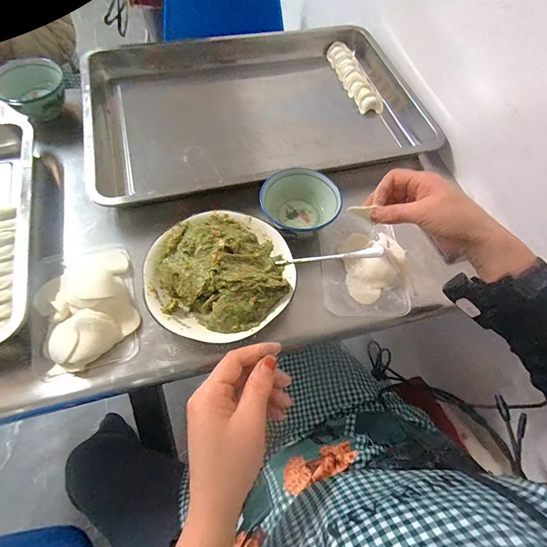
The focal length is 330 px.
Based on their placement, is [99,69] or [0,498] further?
[0,498]

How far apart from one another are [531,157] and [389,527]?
1.628ft

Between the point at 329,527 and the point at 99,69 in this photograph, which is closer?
the point at 329,527

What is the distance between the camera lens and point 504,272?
345mm

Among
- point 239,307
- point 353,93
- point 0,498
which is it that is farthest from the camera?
point 0,498

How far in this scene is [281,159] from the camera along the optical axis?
61.1cm

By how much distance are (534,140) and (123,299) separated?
0.60m

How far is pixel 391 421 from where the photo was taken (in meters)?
0.51

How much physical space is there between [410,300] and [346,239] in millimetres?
131

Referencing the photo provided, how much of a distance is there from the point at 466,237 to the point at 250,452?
1.001 feet

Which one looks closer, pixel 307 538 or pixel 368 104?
pixel 307 538

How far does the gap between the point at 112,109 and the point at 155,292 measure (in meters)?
0.42

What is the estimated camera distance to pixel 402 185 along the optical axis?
396mm

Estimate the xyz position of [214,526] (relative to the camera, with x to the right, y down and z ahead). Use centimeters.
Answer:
(-4.2, 18.1, 23.6)

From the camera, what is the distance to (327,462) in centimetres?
41.4

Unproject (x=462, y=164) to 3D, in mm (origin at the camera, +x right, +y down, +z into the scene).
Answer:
(334, -194, 584)

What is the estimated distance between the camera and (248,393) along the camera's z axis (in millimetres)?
274

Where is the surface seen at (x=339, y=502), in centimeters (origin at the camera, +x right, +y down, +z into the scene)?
(5.5, 19.1, 27.5)

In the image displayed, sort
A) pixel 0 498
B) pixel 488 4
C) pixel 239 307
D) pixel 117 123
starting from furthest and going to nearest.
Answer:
1. pixel 0 498
2. pixel 117 123
3. pixel 488 4
4. pixel 239 307

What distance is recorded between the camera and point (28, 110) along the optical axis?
1.896 feet

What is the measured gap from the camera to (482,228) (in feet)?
1.15

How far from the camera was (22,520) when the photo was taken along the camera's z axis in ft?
3.01

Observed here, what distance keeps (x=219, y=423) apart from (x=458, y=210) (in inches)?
12.52
